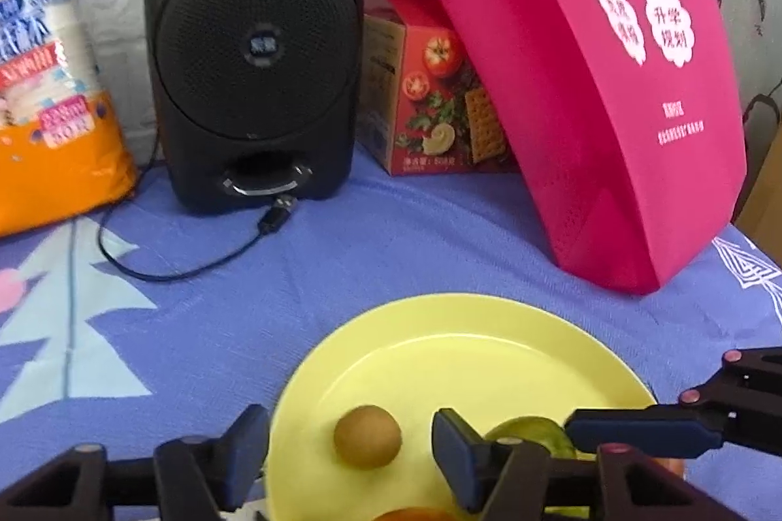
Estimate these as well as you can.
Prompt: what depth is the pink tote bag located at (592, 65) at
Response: Roughly 8.8 inches

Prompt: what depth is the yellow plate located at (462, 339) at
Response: Roughly 9.6 inches

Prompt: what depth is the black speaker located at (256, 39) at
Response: Roughly 9.4 inches

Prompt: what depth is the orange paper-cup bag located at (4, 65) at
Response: Roughly 8.5 inches

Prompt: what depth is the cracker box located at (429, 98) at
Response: Roughly 12.4 inches

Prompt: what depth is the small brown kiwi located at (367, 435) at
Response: Roughly 7.0 inches

